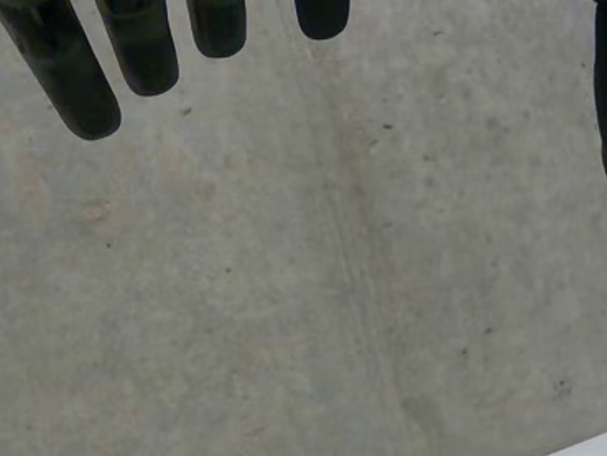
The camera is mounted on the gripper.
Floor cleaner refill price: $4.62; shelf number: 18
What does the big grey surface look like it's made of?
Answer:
It looks like concrete.
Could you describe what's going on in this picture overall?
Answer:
The view is mostly a plain grey surface with small dark specks, a few faint brownish stains and some faint streaks running down it. Several dark, rounded shapes reach in from the top, another dark shape shows at the right edge, and a pale white corner peeks in at the bottom right.
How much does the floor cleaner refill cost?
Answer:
It costs $4.62.
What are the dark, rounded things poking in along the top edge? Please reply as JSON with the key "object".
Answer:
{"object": "gripper fingers"}
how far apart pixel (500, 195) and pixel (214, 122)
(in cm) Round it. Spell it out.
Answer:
thirty-four centimetres
